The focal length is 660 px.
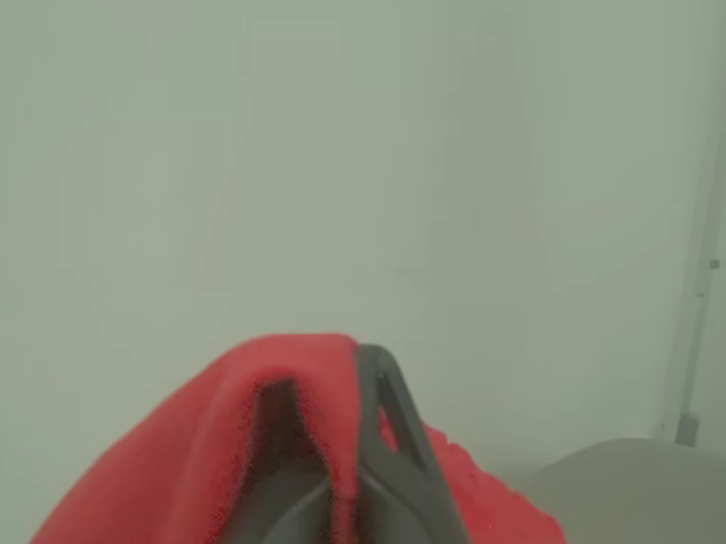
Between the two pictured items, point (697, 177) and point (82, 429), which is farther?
point (697, 177)

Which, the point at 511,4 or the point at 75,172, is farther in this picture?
the point at 511,4

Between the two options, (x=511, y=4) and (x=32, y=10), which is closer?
(x=32, y=10)

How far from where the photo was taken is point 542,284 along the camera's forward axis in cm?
75.9

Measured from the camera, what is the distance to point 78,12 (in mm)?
425

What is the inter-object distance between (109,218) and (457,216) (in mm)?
324

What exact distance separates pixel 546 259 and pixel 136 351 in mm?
453

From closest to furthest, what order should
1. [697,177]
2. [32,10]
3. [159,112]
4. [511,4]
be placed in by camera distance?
[32,10], [159,112], [511,4], [697,177]

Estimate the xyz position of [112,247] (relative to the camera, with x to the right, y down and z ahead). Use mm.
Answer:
(-182, -17, 474)

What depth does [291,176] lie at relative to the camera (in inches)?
21.44

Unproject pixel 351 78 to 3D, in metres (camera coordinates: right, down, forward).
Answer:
(-0.010, -0.158, 0.553)

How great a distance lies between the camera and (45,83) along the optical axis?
1.383ft

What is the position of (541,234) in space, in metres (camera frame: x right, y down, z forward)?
(0.189, -0.040, 0.719)

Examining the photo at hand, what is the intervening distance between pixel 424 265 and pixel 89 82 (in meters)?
0.332

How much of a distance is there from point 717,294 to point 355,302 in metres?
0.617

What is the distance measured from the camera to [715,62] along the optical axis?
34.48 inches

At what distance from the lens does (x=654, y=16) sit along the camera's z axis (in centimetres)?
74.2

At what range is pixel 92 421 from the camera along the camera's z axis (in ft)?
1.612

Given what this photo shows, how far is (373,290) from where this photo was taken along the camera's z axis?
0.609m

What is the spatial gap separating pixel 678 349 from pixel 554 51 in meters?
0.531

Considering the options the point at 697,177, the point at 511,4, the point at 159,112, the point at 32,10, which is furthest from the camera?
the point at 697,177

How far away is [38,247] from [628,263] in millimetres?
688

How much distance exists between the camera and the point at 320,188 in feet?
1.839
